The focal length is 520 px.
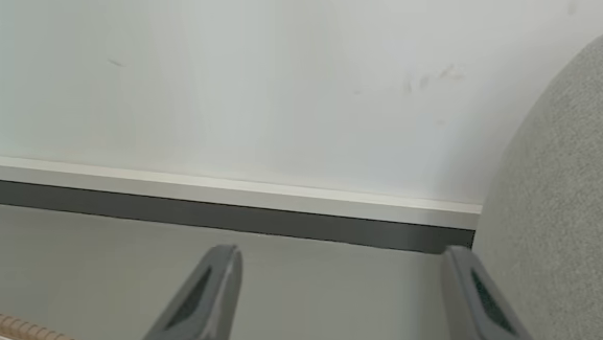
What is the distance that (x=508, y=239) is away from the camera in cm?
25.5

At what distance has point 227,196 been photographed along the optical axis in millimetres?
551

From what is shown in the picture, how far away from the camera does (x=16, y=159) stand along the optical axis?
0.590m

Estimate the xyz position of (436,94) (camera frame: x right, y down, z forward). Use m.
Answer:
(0.118, -0.066, 0.450)

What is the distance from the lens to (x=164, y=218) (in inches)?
22.95

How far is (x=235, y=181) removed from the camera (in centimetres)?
54.9

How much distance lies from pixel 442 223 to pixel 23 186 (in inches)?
18.38

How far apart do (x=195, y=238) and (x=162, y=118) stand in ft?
0.427

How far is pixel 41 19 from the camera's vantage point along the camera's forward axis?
1.592ft

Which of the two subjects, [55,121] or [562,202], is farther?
[55,121]

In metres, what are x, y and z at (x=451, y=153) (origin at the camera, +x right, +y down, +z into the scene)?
(0.143, -0.016, 0.482)

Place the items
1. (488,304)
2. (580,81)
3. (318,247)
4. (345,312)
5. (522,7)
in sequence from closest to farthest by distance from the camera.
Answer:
(488,304) → (580,81) → (522,7) → (345,312) → (318,247)

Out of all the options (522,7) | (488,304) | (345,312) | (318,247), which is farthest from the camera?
(318,247)

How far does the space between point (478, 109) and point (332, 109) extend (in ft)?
0.431

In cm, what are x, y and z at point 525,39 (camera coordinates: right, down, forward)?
(17.9, -10.5, 40.7)

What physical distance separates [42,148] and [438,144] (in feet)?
1.374

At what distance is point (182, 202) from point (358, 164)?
0.205 m

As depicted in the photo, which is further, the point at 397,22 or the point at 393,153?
the point at 393,153

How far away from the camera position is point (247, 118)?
1.662 feet

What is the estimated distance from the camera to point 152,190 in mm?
566

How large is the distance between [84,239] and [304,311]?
252mm

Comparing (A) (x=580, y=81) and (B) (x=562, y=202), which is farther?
(A) (x=580, y=81)

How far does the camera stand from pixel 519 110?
0.443 meters
